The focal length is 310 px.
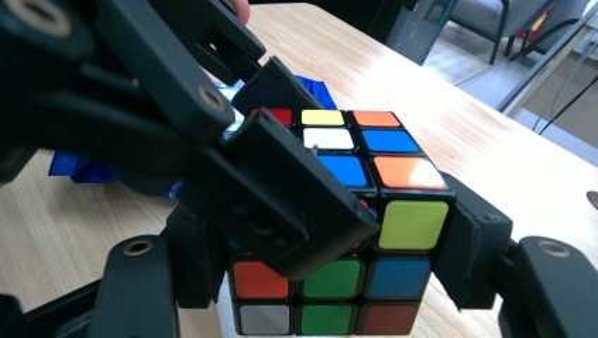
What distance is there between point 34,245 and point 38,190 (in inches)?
1.59

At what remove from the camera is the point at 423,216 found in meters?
0.07

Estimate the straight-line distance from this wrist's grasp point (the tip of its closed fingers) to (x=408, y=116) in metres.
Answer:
0.29

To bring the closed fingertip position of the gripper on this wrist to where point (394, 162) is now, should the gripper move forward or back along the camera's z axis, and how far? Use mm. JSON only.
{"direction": "back", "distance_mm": 39}

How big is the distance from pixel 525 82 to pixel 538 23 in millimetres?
2423

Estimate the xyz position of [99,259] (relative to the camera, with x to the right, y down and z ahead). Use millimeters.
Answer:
(-109, 50, 167)

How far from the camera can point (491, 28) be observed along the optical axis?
8.975ft

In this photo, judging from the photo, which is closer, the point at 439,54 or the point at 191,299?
the point at 191,299

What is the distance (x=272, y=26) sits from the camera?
464mm

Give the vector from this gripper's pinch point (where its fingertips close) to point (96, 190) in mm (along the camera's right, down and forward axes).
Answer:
(-139, 5, 84)

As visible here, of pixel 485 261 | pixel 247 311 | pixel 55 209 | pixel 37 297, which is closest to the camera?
pixel 485 261

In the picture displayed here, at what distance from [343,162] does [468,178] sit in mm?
282

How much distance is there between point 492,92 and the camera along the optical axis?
2341 mm

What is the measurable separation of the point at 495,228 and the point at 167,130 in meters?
0.06

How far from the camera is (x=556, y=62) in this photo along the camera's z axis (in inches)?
48.32

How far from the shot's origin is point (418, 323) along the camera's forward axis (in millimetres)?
185

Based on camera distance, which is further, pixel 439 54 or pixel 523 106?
pixel 439 54

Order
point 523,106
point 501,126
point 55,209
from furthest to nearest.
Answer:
1. point 523,106
2. point 501,126
3. point 55,209

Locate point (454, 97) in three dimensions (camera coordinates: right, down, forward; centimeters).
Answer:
(22.5, -10.3, 43.6)

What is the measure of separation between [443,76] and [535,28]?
5.708ft

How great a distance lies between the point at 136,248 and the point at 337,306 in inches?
2.04

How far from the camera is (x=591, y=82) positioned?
115.2cm

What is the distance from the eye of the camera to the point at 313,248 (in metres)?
0.06

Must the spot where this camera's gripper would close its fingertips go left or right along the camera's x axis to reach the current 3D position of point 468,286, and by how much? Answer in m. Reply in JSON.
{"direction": "right", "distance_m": 0.027}

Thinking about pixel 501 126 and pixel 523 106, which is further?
pixel 523 106

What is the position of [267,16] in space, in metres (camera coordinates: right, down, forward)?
(-0.048, -0.246, 0.487)

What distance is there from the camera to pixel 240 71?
0.378 feet
